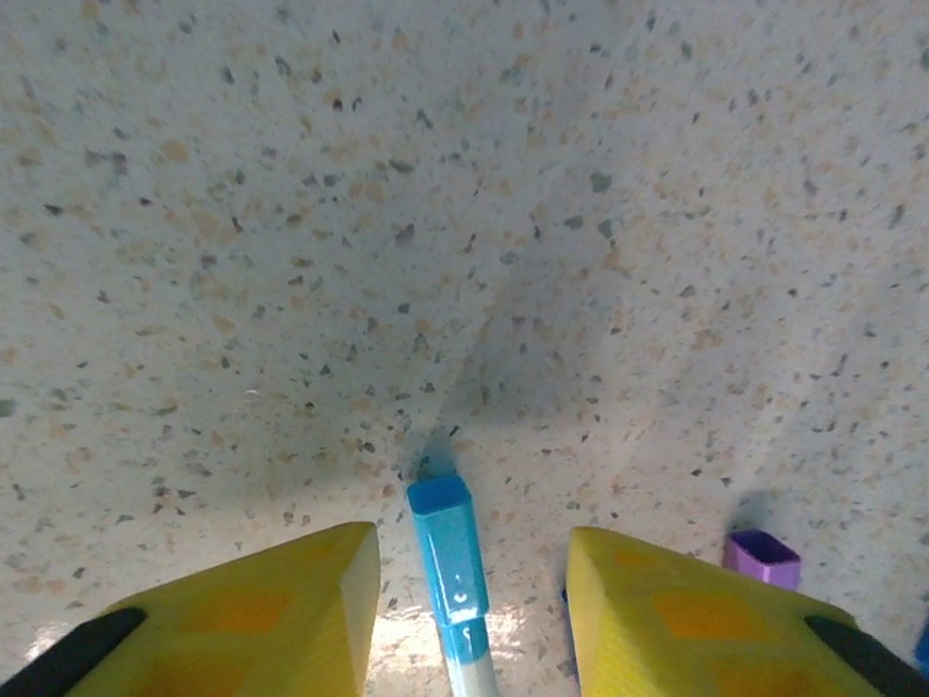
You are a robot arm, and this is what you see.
**Longest visible extent of the blue cap at (440,501) (m)?**
Roughly 0.037 m

**Estimate the camera's range to the blue cap at (440,501). In m, please.**
Roughly 0.101 m

**distance camera the purple cap at (752,552)
In m, please.**
Roughly 0.122 m

